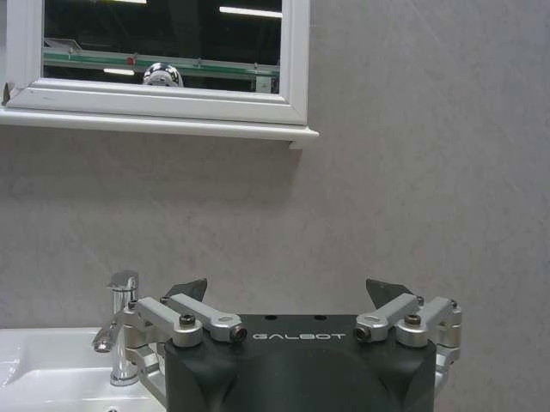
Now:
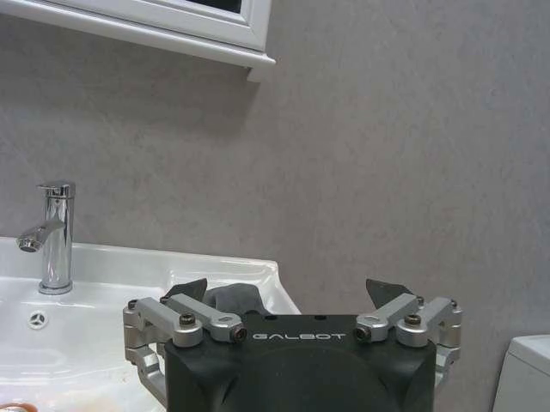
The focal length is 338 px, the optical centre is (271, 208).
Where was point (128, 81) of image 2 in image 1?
[178, 166]
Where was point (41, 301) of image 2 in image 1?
[113, 396]
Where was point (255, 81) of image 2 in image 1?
[297, 148]
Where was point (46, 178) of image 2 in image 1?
[111, 269]
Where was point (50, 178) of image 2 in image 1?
[114, 269]
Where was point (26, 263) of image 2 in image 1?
[97, 353]
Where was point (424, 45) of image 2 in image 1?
[463, 88]
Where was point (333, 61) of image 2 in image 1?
[372, 118]
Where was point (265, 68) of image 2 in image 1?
[307, 139]
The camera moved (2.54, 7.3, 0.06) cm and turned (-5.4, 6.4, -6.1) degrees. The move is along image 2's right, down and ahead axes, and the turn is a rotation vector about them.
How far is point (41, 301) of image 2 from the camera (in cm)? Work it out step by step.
Same point in image 1: (113, 396)
Lens distortion: small
With the camera's turn undone = (113, 396) rotated by (5.4, -6.4, 6.1) degrees = (55, 347)
Parallax in y = 347 - 301 = 46 px
Pixels from centre = 347 - 208 = 139 px
Depth = (focal length * move down - pixels from centre * move ahead) / parallax = (338 * 7.3 - 139 * 0.06) / 46 = (2467.4 - 8.34) / 46 = 2459.06 / 46 = 53.5 cm
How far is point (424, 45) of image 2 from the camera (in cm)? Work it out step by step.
Same point in image 1: (463, 88)
Lens distortion: small
With the camera's turn undone = (463, 88) rotated by (5.4, -6.4, 6.1) degrees = (434, 78)
Parallax in y = 78 - 45 = 33 px
Pixels from centre = 78 - 208 = -130 px
Depth = (focal length * move down - pixels from centre * move ahead) / parallax = (338 * 7.3 - (-130) * 0.06) / 33 = (2467.4 - (-7.8)) / 33 = 2475.2 / 33 = 75.0 cm
